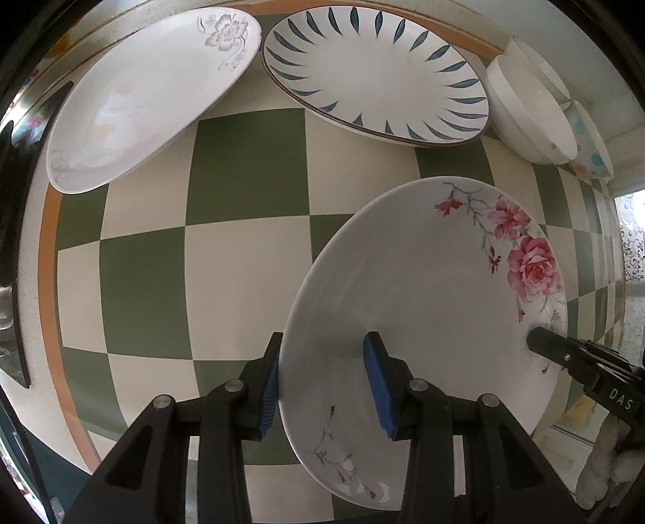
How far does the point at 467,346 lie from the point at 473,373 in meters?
0.022

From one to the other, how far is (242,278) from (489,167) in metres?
0.225

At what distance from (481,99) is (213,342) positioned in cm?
29.6

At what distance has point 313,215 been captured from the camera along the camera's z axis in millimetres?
151

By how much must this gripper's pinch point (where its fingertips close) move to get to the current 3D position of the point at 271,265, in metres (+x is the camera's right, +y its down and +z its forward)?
(-0.032, -0.039, 0.015)

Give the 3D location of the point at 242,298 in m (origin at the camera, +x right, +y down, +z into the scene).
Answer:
(-0.049, 0.016, 0.142)

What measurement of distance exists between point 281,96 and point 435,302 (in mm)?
183

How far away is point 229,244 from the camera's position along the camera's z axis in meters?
0.143

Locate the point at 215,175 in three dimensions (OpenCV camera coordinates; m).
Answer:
(-0.073, -0.065, 0.144)

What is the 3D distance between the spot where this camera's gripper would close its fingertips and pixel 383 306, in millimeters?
36

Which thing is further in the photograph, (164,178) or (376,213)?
(164,178)

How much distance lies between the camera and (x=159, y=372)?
5.13 inches

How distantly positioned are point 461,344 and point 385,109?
182mm

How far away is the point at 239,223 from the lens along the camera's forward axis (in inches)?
5.70

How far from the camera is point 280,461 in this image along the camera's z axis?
135mm

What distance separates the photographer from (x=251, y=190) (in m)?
0.147

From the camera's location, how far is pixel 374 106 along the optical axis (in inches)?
6.31

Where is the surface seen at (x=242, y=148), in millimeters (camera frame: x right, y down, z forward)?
(-57, -84, 147)

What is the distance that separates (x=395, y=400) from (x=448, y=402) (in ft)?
0.059

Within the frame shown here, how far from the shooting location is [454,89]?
0.544ft

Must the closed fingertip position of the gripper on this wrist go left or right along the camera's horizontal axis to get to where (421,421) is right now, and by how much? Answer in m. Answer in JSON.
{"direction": "right", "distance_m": 0.029}

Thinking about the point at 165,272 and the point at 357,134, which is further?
the point at 357,134

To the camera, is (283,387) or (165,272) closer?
(283,387)

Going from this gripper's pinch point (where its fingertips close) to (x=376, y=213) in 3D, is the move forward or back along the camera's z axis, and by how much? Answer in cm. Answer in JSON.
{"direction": "back", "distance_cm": 2.7}

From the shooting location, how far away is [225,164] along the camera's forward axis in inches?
5.73
